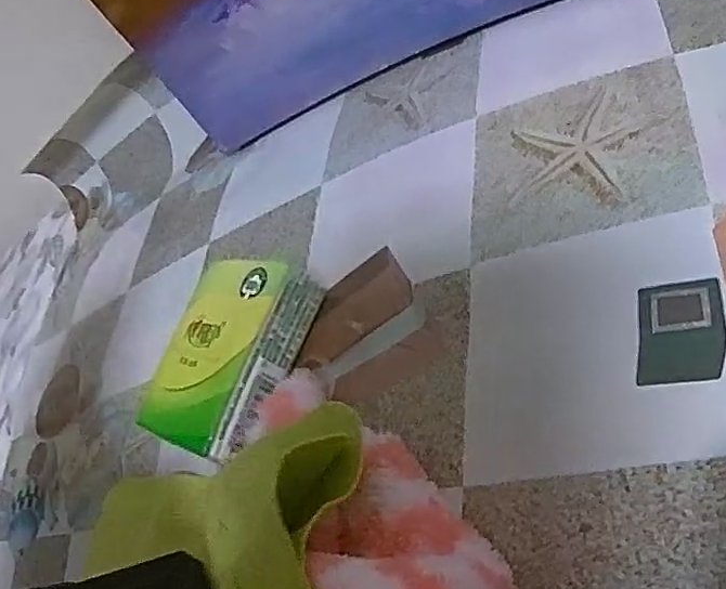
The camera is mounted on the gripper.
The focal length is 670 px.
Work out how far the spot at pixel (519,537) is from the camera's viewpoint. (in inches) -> 5.2 inches.
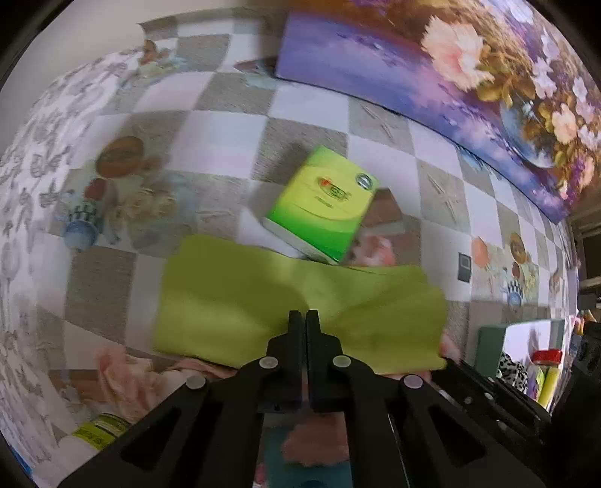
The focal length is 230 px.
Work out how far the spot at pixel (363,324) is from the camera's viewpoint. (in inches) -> 4.6 inches.
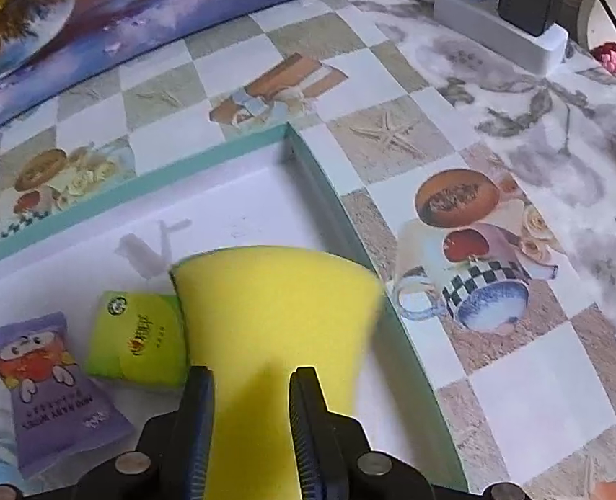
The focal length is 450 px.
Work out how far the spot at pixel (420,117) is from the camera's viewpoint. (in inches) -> 11.2 inches.
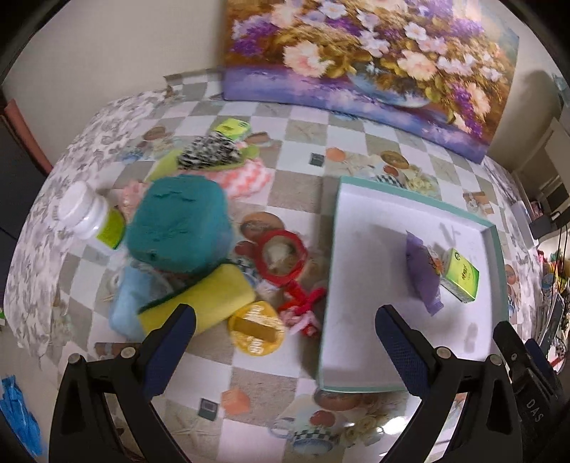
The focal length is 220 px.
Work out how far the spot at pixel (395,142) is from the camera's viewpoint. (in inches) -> 12.8 inches.
